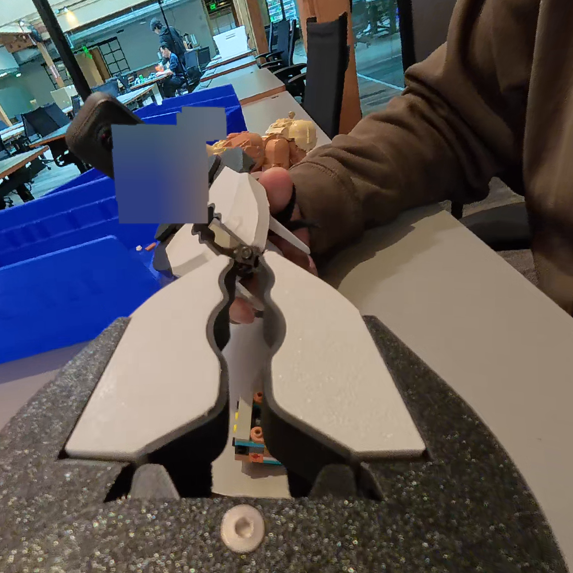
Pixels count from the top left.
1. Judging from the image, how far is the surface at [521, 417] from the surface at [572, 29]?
Roughly 9.8 inches.
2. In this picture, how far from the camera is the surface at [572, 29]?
Roughly 10.1 inches.
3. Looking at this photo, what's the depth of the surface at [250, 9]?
Roughly 190.1 inches.
